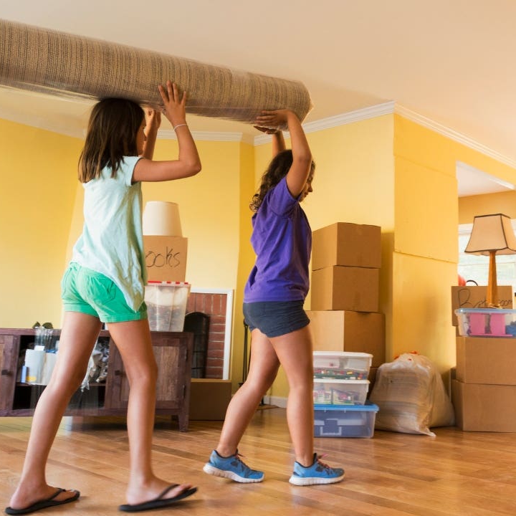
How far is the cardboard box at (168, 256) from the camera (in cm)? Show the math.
Edge pixels: (165, 235), (165, 282)
Real span: about 26.7 cm
Span in the image = 282 - 235 = 47 px
Focal length: about 600 px
Depth = focal length * real span / span in the image = 600 * 26.7 / 47 = 340.9 cm
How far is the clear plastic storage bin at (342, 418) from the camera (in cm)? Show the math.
Edge pixels: (313, 420), (375, 420)
Real span: about 31.9 cm
Span in the image = 375 - 313 = 62 px
Depth = focal length * real span / span in the image = 600 * 31.9 / 62 = 308.7 cm
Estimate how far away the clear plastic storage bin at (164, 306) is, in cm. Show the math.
Edge pixels: (165, 282), (165, 331)
Real span: about 26.7 cm
Span in the image = 331 - 282 = 49 px
Depth = focal length * real span / span in the image = 600 * 26.7 / 49 = 326.9 cm
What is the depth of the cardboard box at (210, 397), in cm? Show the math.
Edge pixels: (189, 397), (231, 397)
Real span: about 25.2 cm
Span in the image = 231 - 189 = 42 px
Depth = focal length * real span / span in the image = 600 * 25.2 / 42 = 360.0 cm
